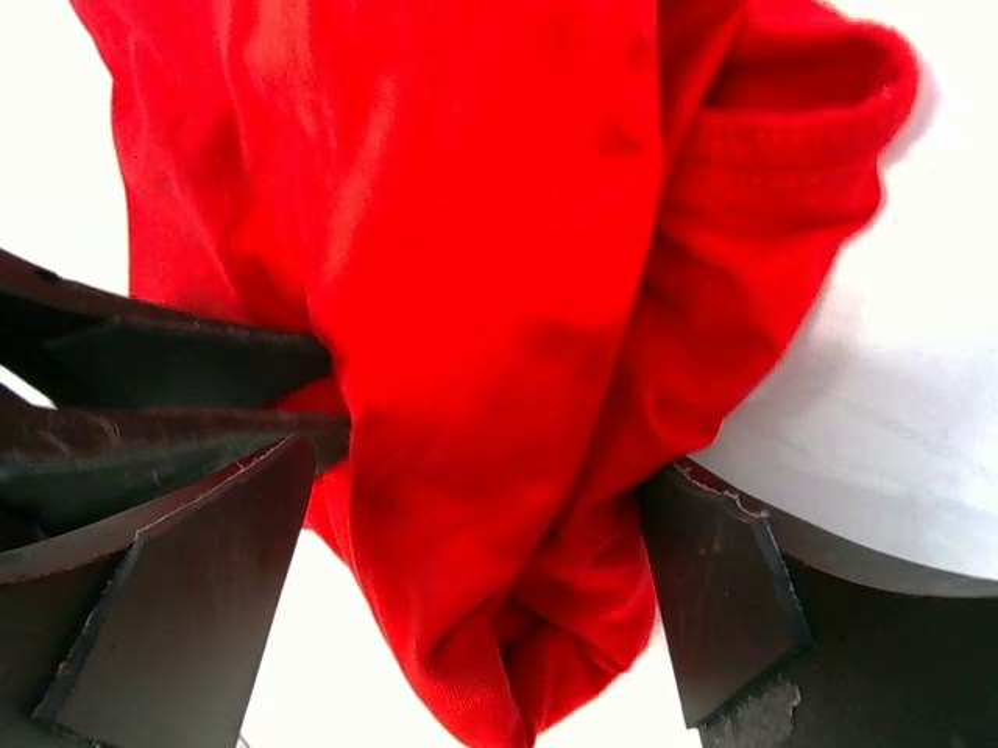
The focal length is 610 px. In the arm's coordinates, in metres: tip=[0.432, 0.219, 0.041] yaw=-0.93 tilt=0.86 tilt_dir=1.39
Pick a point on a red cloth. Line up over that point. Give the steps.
Red cloth: at (552, 222)
Going straight down, the gripper lands at: (473, 451)
Gap right in the picture ≈ 0.024 m
Gap up in the picture ≈ 0.056 m
Picture right, in the arm's axes = (cos(yaw), sin(yaw)) = (cos(-0.93), sin(-0.93)) = (0.598, -0.802)
Picture up, in the arm's axes = (-sin(yaw), cos(yaw)) = (0.802, 0.598)
Move = gap right · picture right + gap up · picture up = 0.024 · (0.598, -0.802) + 0.056 · (0.802, 0.598) = (0.059, 0.014) m
New position = tip + move = (0.432, 0.219) + (0.059, 0.014) = (0.491, 0.233) m
Length of the move = √(0.059² + 0.014²) = 0.061 m
Already lined up (within 0.02 m)? 0.061 ≥ 0.02, so no
